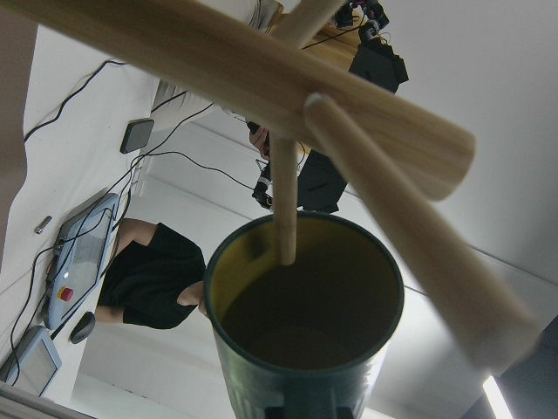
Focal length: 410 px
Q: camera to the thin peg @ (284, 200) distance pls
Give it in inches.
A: I'd estimate 5.9 inches.
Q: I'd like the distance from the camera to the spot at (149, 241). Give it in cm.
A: It's about 166.7 centimeters away.
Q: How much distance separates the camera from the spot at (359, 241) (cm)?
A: Around 16.8 centimeters.
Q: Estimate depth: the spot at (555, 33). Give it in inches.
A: The camera is 82.0 inches from the spot at (555, 33).
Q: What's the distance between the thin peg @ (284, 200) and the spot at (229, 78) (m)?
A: Looks like 0.053 meters.
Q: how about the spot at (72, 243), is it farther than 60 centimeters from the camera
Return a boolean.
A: True
